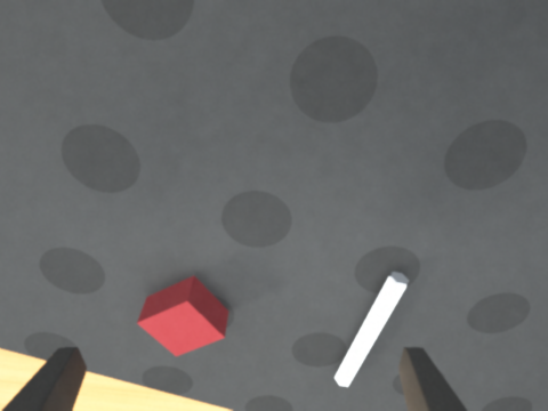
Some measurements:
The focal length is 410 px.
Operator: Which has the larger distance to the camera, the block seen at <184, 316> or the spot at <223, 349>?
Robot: Depth comparison of the block seen at <184, 316> and the spot at <223, 349>: the farther is the spot at <223, 349>.
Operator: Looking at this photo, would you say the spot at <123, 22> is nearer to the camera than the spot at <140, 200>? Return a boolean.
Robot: True
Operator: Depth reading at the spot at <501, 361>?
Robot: The distance between the lens and the spot at <501, 361> is 20.4 cm.
